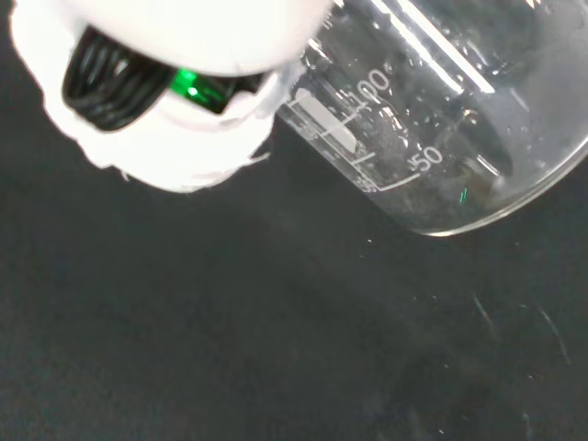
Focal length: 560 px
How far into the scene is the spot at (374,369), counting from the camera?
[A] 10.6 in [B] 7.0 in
A
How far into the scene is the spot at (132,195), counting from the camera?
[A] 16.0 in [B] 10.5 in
B
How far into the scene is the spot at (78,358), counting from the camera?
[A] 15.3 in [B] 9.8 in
B
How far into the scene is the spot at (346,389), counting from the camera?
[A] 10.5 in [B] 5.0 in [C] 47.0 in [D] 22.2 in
A
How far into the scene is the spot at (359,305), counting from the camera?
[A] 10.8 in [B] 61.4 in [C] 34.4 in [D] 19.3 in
A
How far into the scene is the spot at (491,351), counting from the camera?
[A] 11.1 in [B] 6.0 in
A
